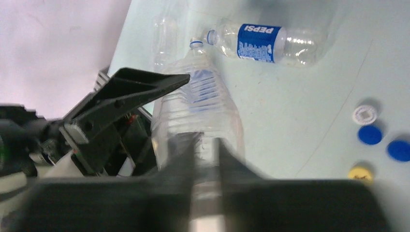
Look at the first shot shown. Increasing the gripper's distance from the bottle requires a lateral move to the left.
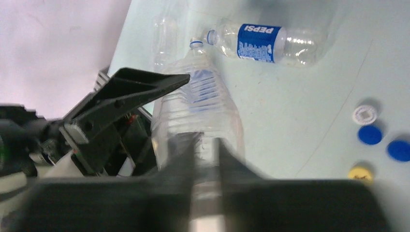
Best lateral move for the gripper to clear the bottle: left.
